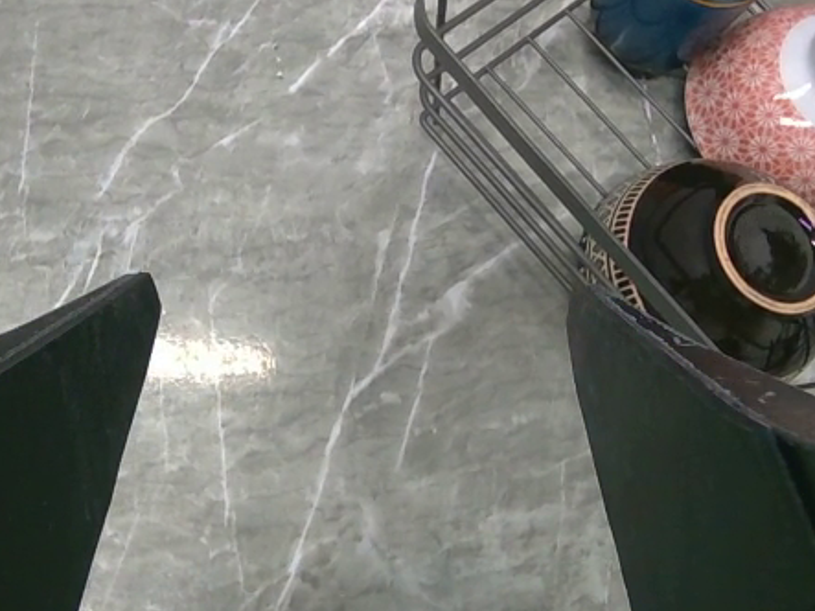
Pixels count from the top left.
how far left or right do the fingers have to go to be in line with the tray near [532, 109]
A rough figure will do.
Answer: 0.08 m to the right
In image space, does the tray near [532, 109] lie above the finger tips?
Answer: yes
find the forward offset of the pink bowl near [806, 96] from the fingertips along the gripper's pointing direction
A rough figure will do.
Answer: 0.17 m
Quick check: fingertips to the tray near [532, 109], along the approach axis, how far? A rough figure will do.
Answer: 0.20 m
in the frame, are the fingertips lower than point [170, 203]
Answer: yes
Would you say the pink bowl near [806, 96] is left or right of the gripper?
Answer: right
